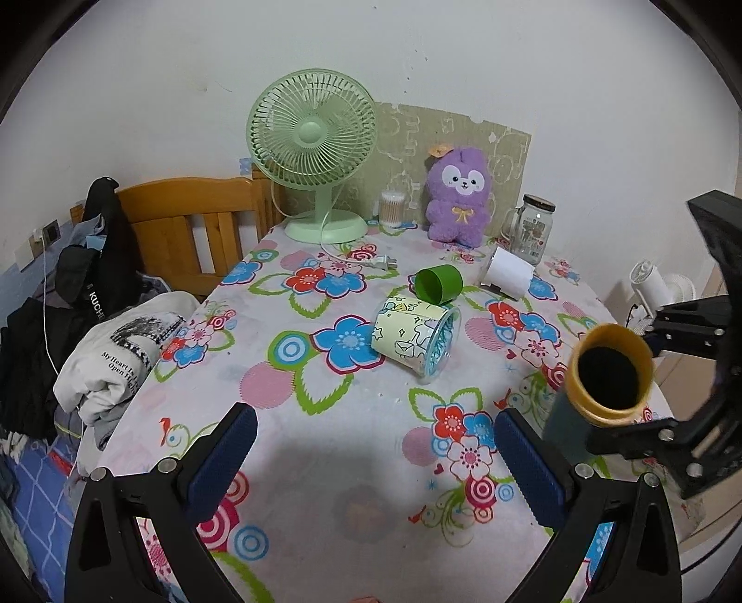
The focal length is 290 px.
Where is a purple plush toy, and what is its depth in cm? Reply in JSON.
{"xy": [457, 212], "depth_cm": 52.9}
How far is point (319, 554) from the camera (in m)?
0.147
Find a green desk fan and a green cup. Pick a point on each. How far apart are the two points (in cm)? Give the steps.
Green desk fan: at (313, 122), depth ≈ 34.5 cm
Green cup: at (439, 285), depth ≈ 37.7 cm
Difference in the image plane ≈ 31.0 cm
Depth difference = 37.7 − 34.5 = 3.2 cm
Distance = √(difference in the image plane² + depth difference²) = √(31.0² + 3.2²) = 31.2 cm
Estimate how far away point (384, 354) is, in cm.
28.3
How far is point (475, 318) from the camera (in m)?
0.371
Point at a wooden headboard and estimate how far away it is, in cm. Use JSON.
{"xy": [158, 208], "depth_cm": 59.4}
